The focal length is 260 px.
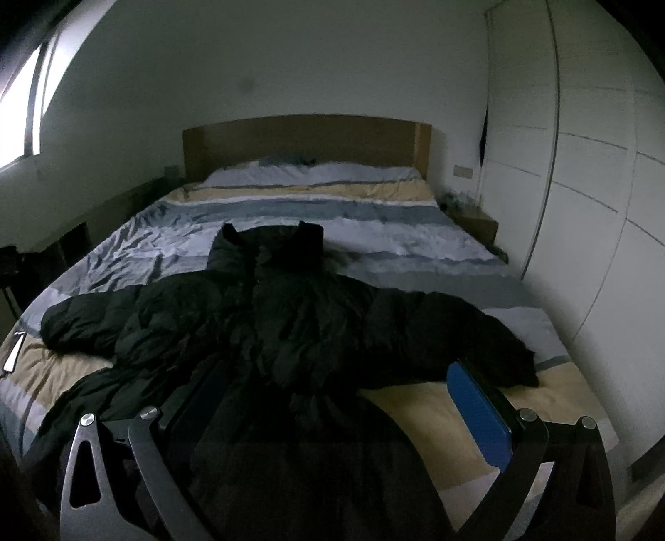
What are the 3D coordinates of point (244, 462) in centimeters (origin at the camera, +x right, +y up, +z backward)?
(-9.7, -18.4, -20.3)

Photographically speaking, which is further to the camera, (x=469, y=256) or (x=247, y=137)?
(x=247, y=137)

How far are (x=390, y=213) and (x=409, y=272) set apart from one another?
1.856 ft

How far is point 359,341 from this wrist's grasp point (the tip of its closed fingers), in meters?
0.272

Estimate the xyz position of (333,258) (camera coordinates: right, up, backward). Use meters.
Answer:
(-0.013, 0.069, -0.711)

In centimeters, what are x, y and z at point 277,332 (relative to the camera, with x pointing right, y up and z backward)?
(-10.4, -8.3, -41.8)

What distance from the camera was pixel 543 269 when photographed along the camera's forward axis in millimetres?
1116

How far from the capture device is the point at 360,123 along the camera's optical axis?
1512 millimetres

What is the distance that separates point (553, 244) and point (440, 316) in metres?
1.190

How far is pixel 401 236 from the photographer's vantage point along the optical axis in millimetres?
880

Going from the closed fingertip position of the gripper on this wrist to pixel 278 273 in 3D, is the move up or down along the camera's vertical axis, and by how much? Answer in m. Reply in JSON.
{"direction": "up", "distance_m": 0.059}

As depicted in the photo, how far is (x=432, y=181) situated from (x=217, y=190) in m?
1.531

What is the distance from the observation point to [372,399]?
0.345 metres

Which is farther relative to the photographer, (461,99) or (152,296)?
(461,99)

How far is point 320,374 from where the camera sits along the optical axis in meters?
0.315

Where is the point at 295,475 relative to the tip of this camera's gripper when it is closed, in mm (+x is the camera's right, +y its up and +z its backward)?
(-44, -157, -73)

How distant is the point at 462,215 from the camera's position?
5.131 feet

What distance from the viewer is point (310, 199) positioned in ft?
4.132

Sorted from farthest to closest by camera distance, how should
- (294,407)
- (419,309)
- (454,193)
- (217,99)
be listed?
(454,193), (217,99), (419,309), (294,407)

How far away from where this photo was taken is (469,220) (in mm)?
1549

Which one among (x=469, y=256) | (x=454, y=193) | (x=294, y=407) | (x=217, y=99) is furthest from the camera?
(x=454, y=193)

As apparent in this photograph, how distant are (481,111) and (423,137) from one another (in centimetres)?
60.5

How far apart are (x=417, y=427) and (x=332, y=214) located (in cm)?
92.2

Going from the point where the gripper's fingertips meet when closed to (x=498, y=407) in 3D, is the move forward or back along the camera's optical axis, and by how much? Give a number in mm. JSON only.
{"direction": "back", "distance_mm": 61}

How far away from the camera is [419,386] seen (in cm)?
36.3

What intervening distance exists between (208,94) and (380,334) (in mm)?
2028
